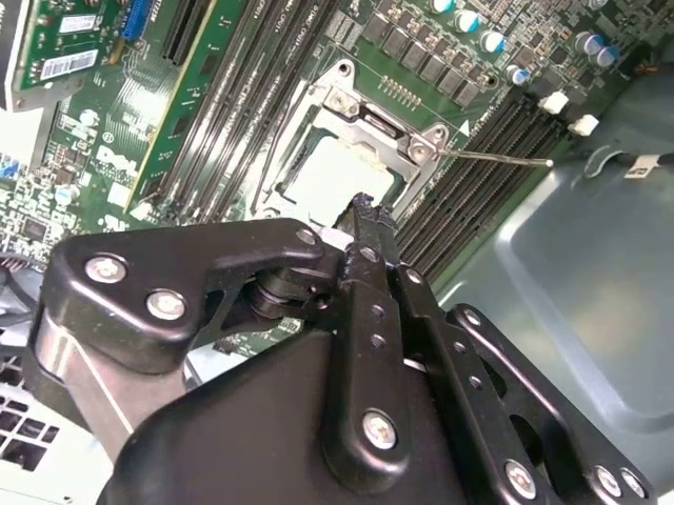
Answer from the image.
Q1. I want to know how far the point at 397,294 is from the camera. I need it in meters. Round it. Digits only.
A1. 0.12

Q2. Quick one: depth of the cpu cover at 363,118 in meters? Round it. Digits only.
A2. 0.20

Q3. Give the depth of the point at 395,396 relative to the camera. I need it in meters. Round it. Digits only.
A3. 0.07

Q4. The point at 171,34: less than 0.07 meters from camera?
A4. No

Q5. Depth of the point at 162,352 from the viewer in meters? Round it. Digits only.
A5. 0.07

